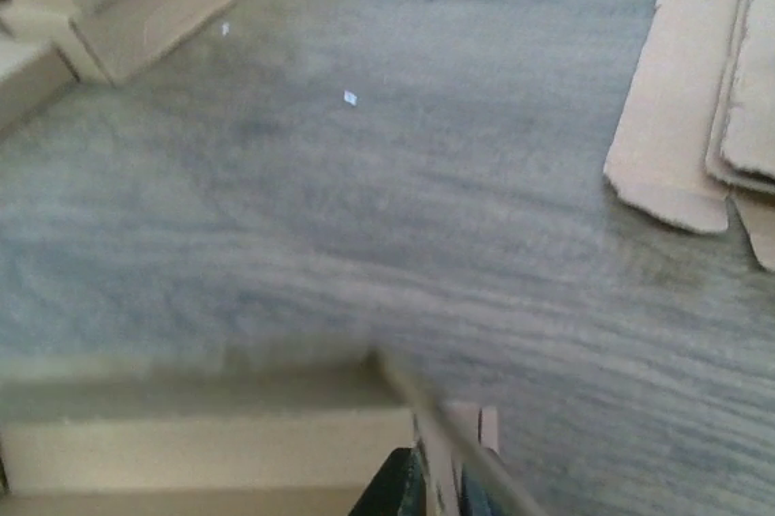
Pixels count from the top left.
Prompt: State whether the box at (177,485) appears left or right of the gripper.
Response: It's left for the box at (177,485).

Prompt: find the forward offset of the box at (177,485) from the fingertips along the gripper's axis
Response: Around 81 millimetres to go.

